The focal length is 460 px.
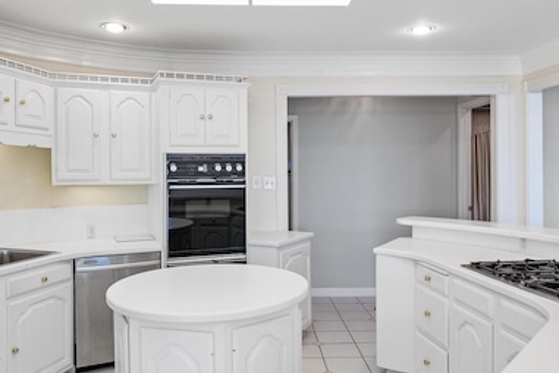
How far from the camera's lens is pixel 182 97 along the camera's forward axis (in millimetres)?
3589

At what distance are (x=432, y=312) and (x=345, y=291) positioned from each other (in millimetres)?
2501

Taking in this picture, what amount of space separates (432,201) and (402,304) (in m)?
2.47

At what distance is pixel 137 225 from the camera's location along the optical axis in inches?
158

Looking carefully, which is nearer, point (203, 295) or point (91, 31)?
point (203, 295)

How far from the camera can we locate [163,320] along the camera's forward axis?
1.72 metres

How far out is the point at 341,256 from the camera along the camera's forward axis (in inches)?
211

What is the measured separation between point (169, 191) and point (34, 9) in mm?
1558

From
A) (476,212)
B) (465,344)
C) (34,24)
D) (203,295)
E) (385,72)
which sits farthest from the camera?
(476,212)

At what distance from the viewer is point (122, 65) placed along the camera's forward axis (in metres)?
3.91

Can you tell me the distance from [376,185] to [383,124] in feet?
2.34

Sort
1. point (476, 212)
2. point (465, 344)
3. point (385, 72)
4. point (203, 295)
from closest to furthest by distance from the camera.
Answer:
point (203, 295) < point (465, 344) < point (385, 72) < point (476, 212)

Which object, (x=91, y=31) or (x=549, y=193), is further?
(x=549, y=193)

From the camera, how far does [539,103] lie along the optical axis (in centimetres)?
431

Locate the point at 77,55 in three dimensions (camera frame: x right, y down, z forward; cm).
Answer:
(-168, -109, 369)

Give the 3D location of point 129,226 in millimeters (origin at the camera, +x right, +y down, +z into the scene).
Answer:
(-1313, 348, 3973)

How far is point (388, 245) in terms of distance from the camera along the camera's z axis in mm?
3310

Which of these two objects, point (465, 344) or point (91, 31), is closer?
point (465, 344)

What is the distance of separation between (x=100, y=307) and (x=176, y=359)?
5.77ft

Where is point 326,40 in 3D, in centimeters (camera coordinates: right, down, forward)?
(38, -122, 378)

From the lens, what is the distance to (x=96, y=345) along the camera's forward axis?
327cm

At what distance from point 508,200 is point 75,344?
154 inches

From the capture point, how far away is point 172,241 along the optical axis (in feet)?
11.6
